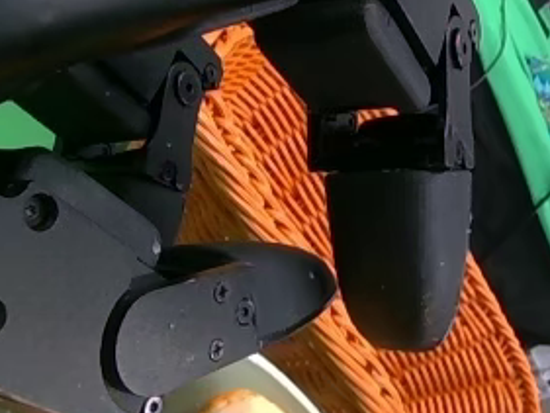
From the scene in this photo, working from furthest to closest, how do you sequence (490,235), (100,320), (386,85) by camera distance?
(490,235) > (386,85) > (100,320)

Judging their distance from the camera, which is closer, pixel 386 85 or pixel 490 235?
pixel 386 85

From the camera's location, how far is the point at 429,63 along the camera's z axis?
0.136 meters

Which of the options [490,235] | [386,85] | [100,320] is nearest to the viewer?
[100,320]

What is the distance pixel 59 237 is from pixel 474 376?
0.396 meters

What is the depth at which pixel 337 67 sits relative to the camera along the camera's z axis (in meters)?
0.131

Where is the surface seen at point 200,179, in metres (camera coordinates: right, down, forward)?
(-0.025, -0.009, 0.265)

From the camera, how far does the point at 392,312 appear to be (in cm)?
15.0

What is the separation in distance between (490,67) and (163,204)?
78.6 cm

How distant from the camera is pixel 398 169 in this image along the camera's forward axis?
5.63 inches

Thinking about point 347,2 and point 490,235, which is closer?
point 347,2

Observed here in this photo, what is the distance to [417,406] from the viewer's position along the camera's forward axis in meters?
0.457

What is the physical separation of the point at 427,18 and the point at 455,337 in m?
0.348

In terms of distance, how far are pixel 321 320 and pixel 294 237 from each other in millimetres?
30

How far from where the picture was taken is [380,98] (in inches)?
5.37

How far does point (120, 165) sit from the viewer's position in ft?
0.445

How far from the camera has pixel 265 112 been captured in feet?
1.389

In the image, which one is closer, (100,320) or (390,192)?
(100,320)

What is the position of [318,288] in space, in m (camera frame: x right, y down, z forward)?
(0.009, 0.016, 0.153)

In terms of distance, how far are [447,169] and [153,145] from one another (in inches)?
2.11

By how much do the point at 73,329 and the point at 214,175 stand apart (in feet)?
0.505

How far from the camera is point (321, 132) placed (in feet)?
0.507

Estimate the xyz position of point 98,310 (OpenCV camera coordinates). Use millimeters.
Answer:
(-23, 14, 105)
